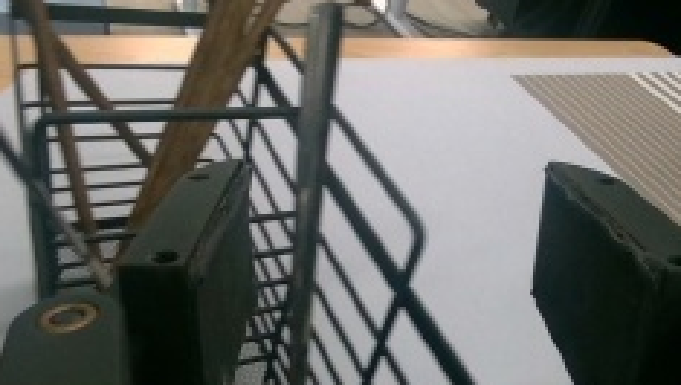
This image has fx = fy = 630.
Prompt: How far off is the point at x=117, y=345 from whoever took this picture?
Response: 69 millimeters.

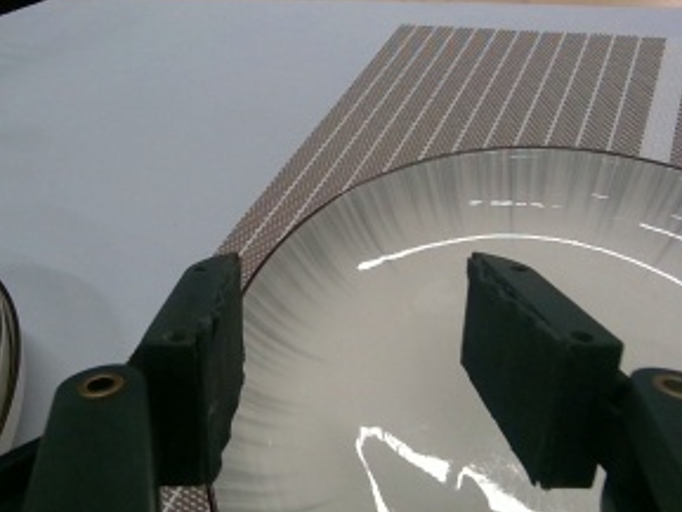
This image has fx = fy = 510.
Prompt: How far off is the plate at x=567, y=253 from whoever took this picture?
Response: 187 millimeters.

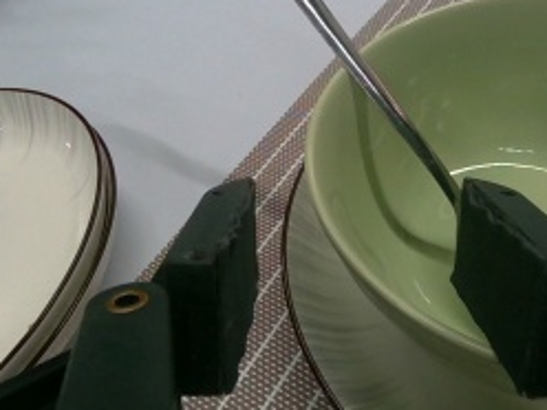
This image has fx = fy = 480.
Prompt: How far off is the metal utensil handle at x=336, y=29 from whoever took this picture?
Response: 139 millimeters.

